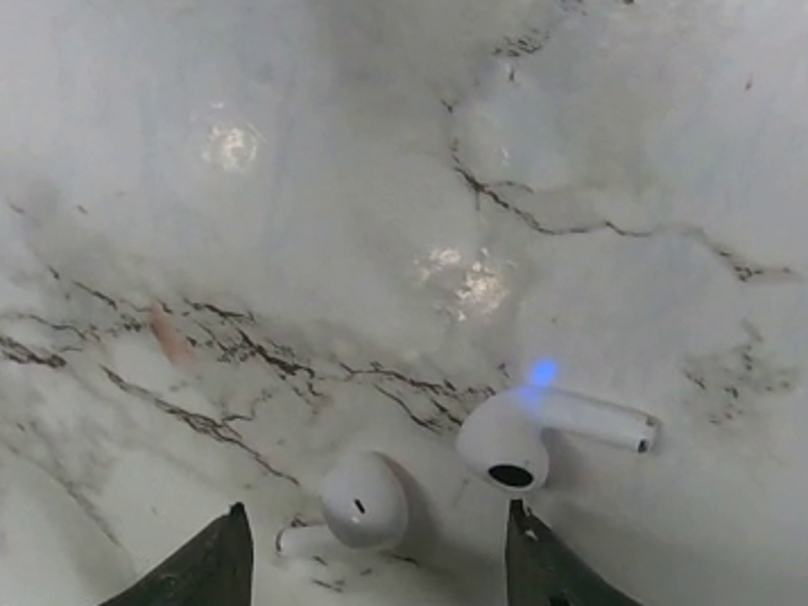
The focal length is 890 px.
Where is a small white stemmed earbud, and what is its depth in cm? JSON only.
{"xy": [365, 498], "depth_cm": 16.1}
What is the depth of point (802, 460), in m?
0.139
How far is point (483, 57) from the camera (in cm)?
13.8
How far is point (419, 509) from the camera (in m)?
0.167
